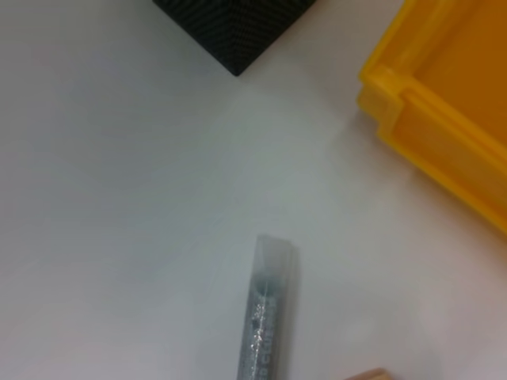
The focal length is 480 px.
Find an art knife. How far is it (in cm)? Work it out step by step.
Position in the image: (267, 317)
Edges: (246, 307), (283, 312)
Size in pixels = √((283 − 246)² + (312 − 307)²) = 37 px
True size ≈ 1.5 cm
Depth = focal length × true size ÷ size in pixels = 480 × 1.5 ÷ 37 = 19.5 cm
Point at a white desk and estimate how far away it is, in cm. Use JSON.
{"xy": [120, 199], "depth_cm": 20.4}
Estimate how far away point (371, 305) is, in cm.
19.6
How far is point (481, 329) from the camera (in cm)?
19.4
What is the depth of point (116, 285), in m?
0.198
